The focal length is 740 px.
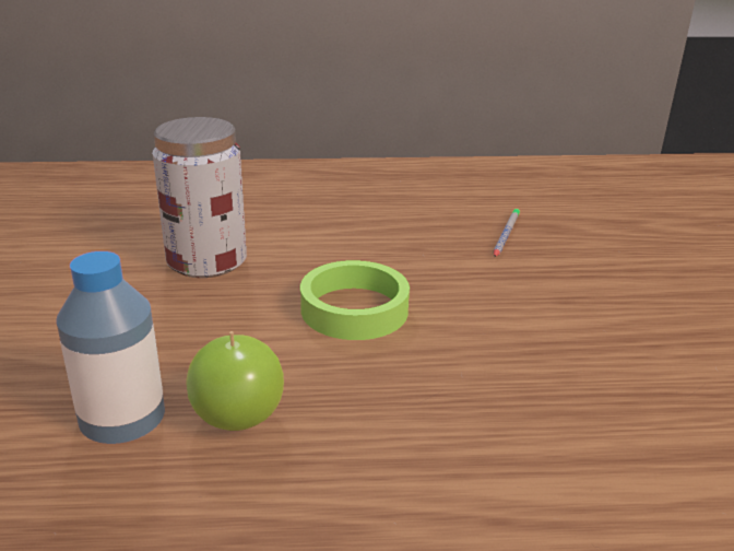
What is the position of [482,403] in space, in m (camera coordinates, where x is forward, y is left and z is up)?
(0.533, -0.083, -0.092)

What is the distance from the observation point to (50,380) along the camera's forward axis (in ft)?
1.776

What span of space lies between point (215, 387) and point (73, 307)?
0.101 m

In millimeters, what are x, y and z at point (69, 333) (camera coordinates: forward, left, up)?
(446, 184, -36)

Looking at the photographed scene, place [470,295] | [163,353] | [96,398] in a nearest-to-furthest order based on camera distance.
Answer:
1. [96,398]
2. [163,353]
3. [470,295]

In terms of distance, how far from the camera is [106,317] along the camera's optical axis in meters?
0.446

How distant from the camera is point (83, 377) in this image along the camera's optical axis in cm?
46.0

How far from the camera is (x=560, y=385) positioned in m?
0.555

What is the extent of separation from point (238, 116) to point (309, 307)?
77.5 centimetres

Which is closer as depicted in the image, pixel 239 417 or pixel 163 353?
pixel 239 417

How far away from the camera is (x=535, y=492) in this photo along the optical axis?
0.459m

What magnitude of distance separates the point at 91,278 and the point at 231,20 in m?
0.886

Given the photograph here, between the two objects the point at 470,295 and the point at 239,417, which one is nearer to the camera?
the point at 239,417

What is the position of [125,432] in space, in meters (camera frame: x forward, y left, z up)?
(0.482, 0.161, -0.104)

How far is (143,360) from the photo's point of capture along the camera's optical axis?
1.544ft

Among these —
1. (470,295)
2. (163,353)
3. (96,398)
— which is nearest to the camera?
(96,398)

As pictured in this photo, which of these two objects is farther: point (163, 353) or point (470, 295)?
point (470, 295)

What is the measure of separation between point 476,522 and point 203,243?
354 mm

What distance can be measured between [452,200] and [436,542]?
1.637 feet

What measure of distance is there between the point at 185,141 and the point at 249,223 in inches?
7.26

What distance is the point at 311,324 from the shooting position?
0.611 metres

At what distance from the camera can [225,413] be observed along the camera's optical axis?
0.469 meters

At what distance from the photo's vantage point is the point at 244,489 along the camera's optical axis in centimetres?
45.3
